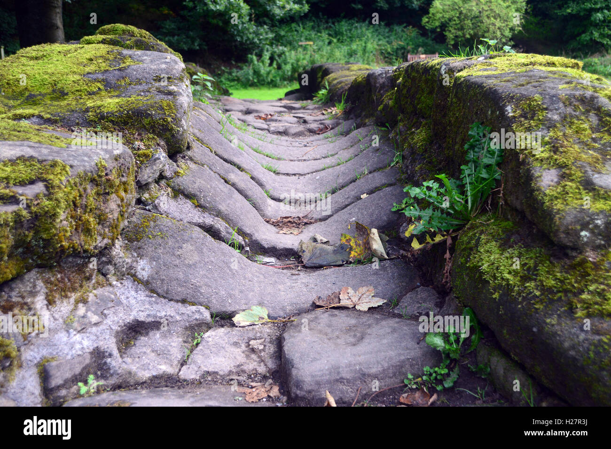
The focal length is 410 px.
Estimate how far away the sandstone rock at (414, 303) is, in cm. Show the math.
Edge pixels: (394, 309), (441, 301)
Actual size ~ 26.7 cm
Size in the image = sqrt((441 - 394)**2 + (309 - 301)**2) = 48 px
Depth = focal length * actual size / size in the image = 410 * 26.7 / 48 = 228.1 cm
